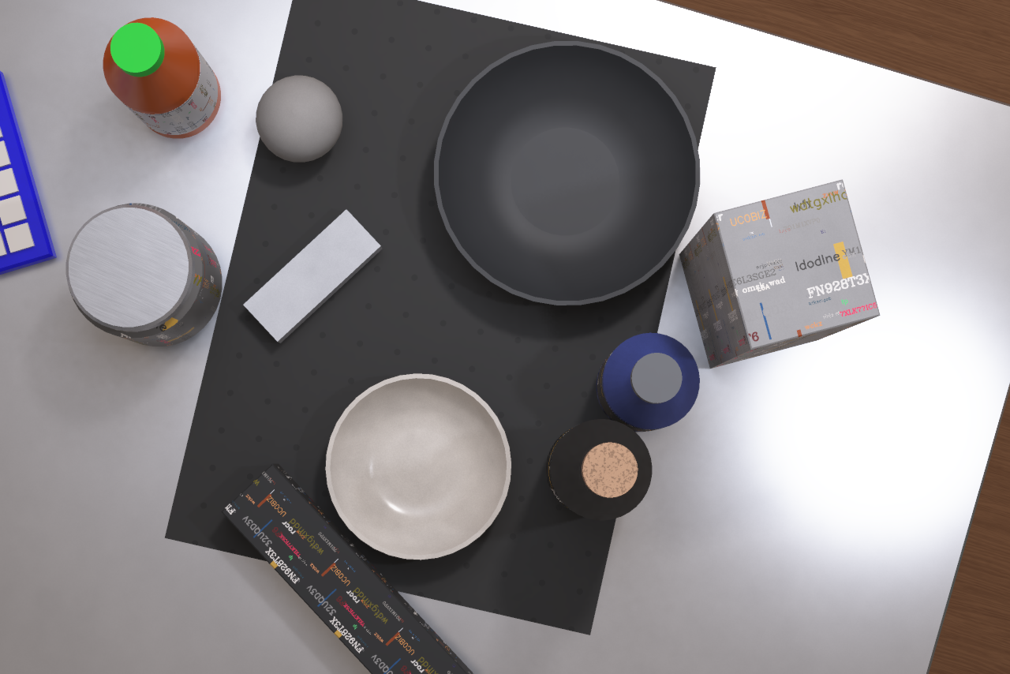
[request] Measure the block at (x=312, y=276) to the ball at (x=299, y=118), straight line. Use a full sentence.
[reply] A string stretched from the block at (x=312, y=276) to the ball at (x=299, y=118) would measure 0.11 meters.
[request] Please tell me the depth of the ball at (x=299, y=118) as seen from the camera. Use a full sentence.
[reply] The ball at (x=299, y=118) appears at a camera distance of 1.25 meters.
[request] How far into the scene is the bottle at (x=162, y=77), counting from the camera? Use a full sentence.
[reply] Measured from the camera, the bottle at (x=162, y=77) is 1.18 meters away.
